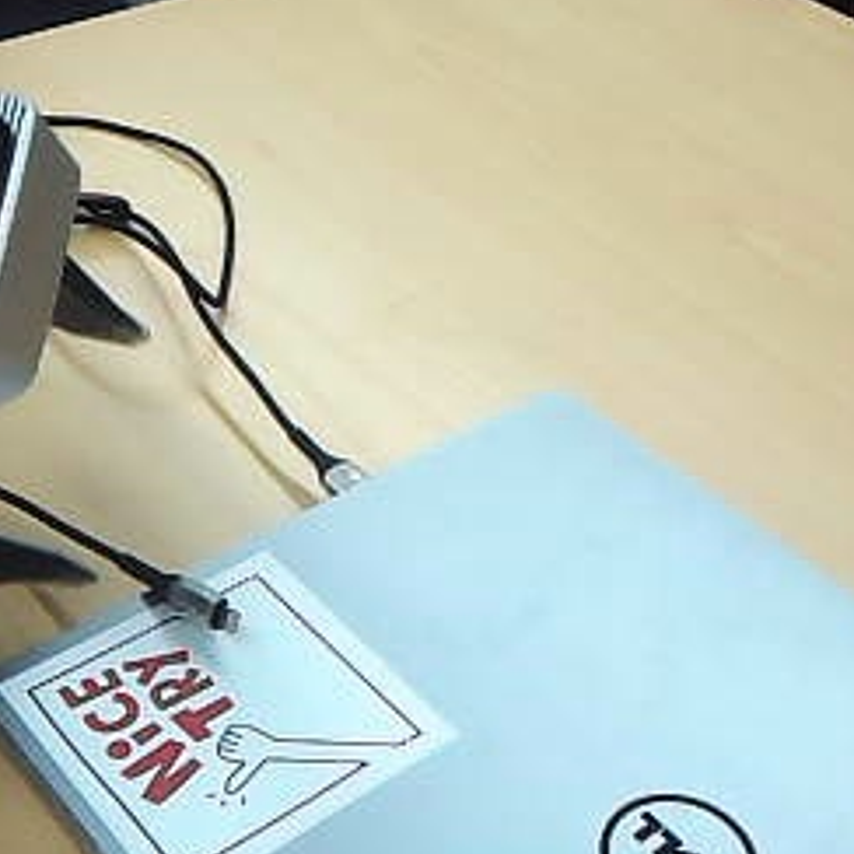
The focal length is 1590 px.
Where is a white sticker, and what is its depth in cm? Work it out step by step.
Pixel: (215, 747)
Edges: (85, 799), (349, 634)
Size in pixels = sqrt((349 - 85)^2 + (799 - 634)^2) = 311 px
Actual size ≈ 8.8 cm
Depth = focal length * actual size / size in pixels = 1590 * 8.8 / 311 = 45.0 cm
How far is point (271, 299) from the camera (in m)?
0.618
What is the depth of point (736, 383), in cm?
59.5
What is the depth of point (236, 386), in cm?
57.3
